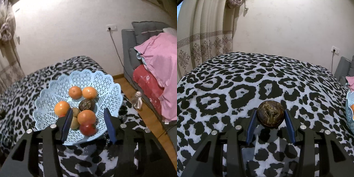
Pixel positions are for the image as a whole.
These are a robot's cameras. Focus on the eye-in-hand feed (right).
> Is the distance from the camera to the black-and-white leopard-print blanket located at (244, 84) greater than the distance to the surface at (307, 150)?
Yes.
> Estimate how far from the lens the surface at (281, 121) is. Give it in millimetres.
Roughly 108 mm.
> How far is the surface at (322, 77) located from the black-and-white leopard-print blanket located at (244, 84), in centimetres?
Roughly 35.2 cm.
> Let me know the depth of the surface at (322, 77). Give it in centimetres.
Roughly 33.7 cm.
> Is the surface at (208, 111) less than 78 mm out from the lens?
No.
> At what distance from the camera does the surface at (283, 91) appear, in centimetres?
Roughly 22.7 cm.
